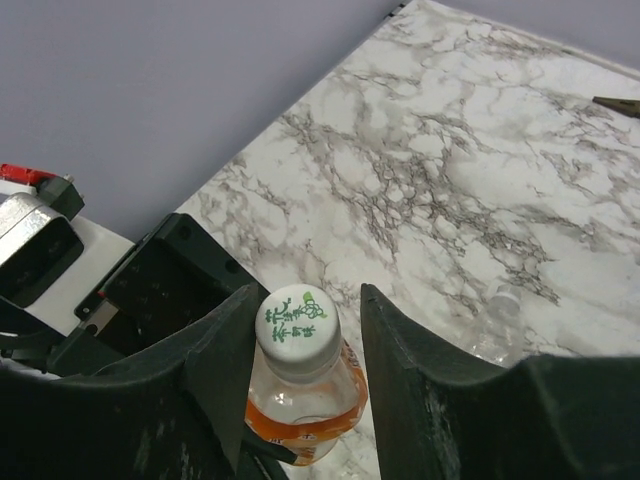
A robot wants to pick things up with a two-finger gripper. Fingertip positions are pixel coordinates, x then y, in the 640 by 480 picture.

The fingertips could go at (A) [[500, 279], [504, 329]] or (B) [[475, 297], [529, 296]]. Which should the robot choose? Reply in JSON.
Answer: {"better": "B", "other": "slips"}

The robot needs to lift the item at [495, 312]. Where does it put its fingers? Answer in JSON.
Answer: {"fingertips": [[475, 297], [533, 315]]}

